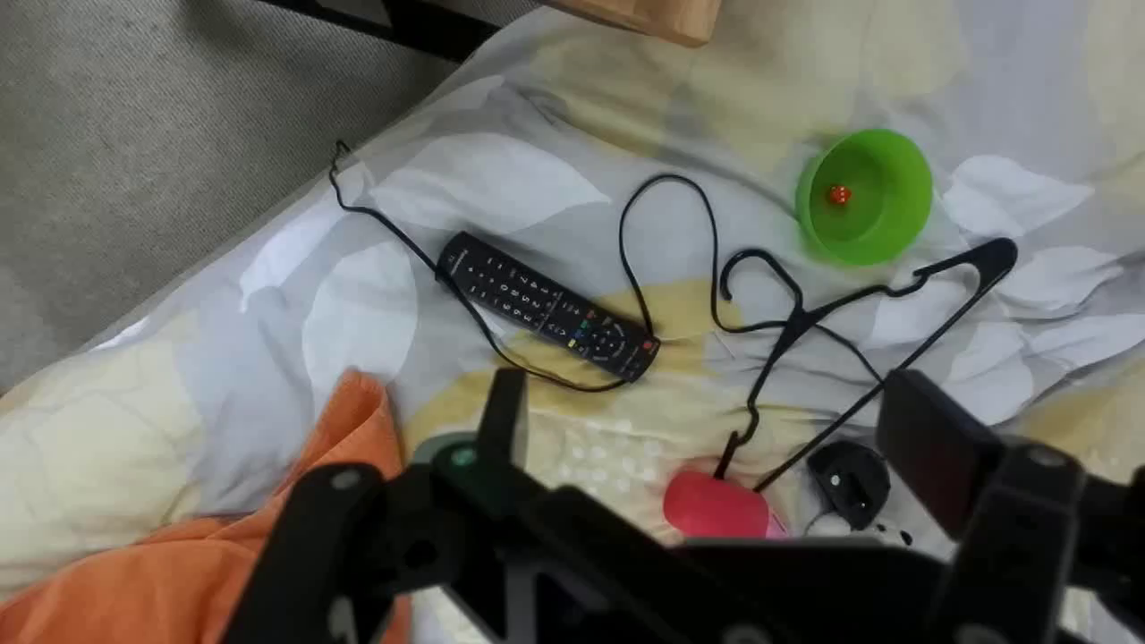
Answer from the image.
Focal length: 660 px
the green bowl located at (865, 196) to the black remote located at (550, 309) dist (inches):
12.4
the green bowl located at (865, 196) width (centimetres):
12.3
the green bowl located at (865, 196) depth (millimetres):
617
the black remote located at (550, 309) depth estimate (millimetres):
576
